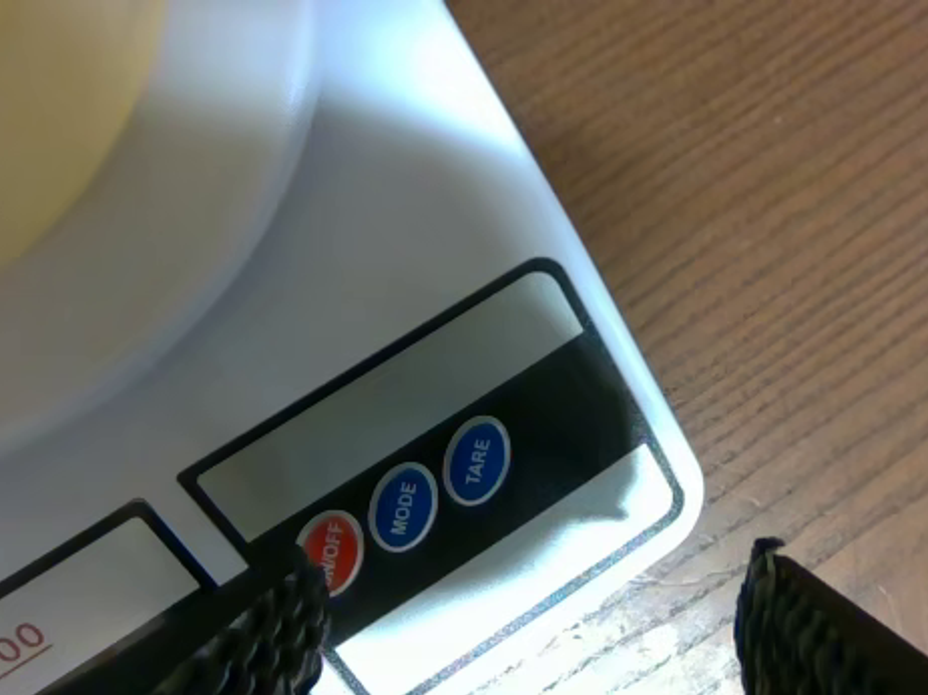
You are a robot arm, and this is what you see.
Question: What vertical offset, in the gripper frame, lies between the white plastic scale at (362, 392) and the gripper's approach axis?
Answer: 2.2 cm up

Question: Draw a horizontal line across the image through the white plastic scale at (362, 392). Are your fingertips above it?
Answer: nope

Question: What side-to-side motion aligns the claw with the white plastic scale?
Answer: 2.7 cm to the left

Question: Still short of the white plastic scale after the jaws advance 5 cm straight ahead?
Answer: nope

